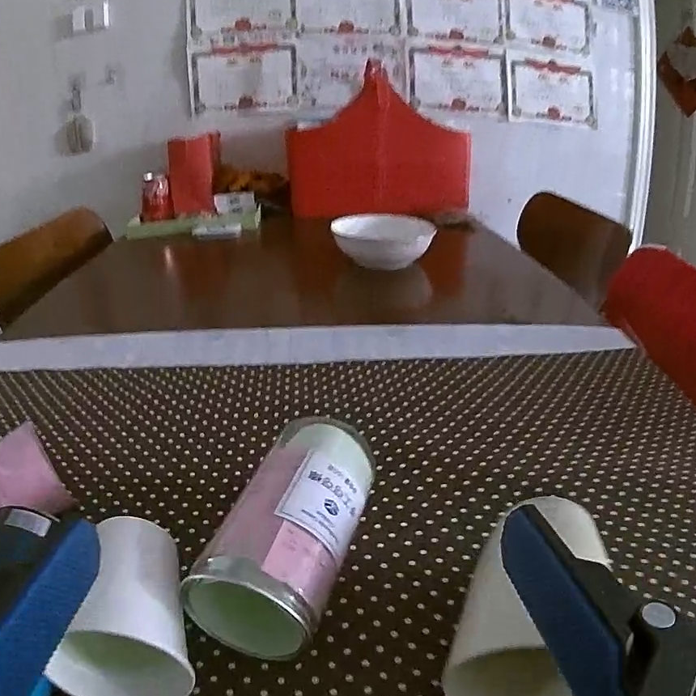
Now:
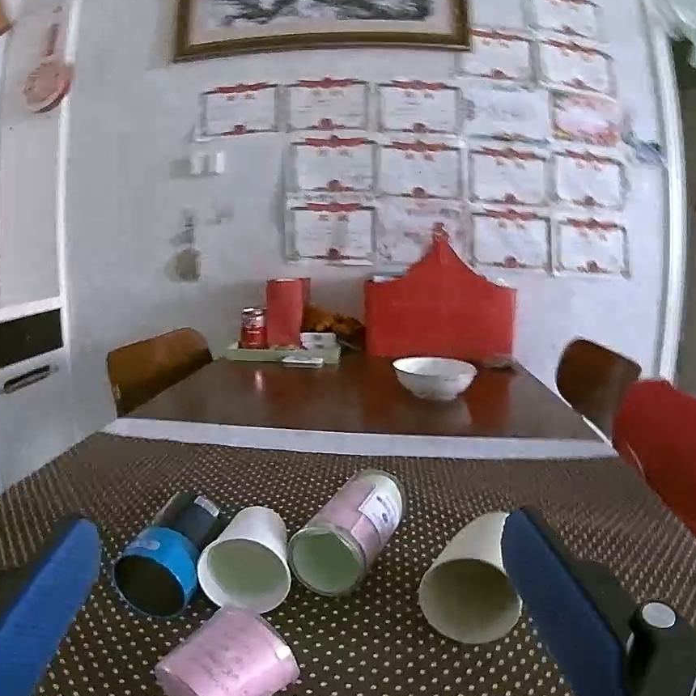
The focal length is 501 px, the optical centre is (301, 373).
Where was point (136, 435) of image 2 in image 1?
[3, 369]
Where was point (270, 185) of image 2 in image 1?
[168, 33]
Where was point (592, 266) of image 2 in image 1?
[554, 112]
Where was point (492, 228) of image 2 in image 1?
[436, 66]
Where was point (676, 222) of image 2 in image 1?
[646, 74]
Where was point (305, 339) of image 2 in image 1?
[219, 203]
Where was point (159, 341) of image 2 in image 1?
[45, 232]
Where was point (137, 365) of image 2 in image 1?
[18, 267]
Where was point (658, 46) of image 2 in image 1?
out of view
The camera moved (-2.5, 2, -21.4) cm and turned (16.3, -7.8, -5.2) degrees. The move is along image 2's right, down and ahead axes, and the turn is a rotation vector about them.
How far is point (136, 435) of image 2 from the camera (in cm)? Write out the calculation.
Same point in image 1: (3, 369)
Lens distortion: too large to triangulate
Depth: about 76.3 cm
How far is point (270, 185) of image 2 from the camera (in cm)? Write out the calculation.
Same point in image 1: (168, 33)
Lens distortion: too large to triangulate
Depth: about 149.3 cm
